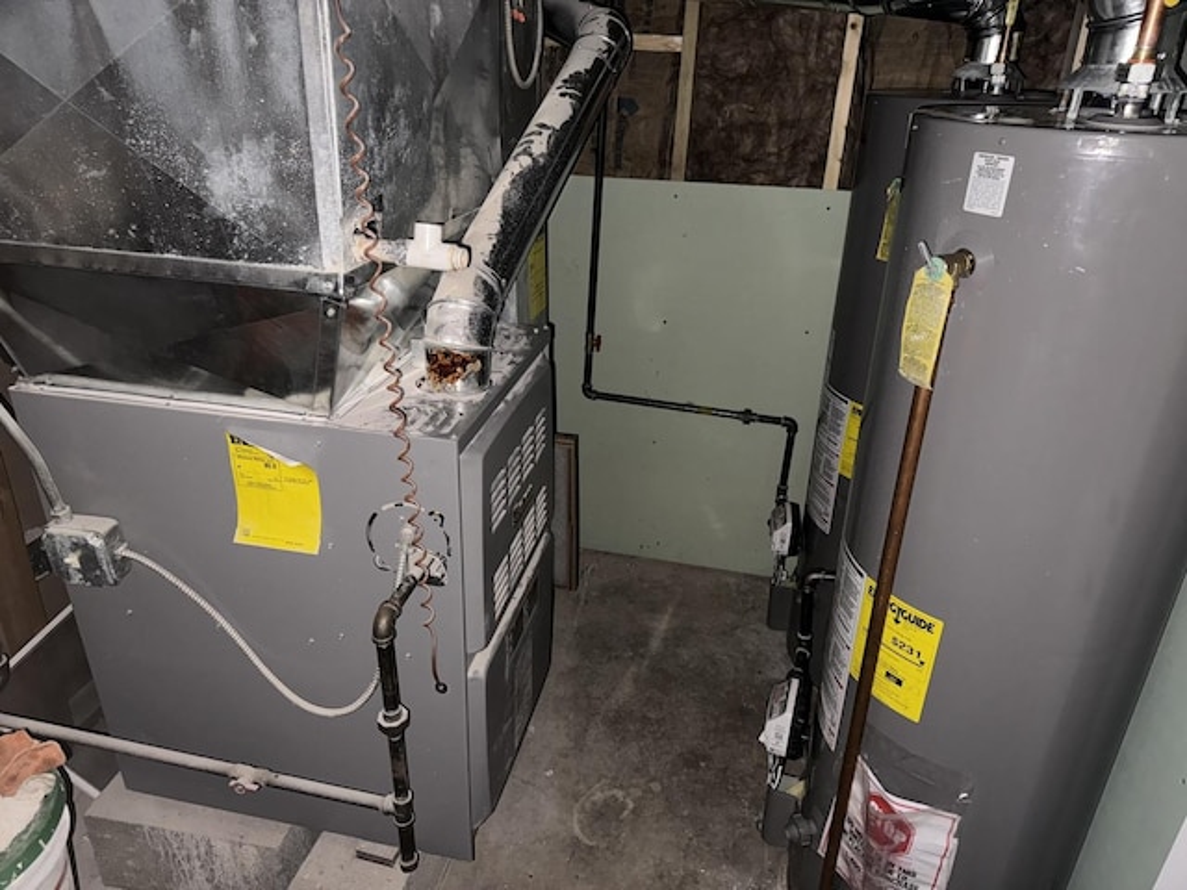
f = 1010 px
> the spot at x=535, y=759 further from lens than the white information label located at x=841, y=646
yes
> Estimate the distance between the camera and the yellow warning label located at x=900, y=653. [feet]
4.4
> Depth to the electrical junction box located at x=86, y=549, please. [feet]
4.7
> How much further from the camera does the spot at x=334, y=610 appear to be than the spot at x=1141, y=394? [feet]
1.1
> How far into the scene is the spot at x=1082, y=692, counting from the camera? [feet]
4.2
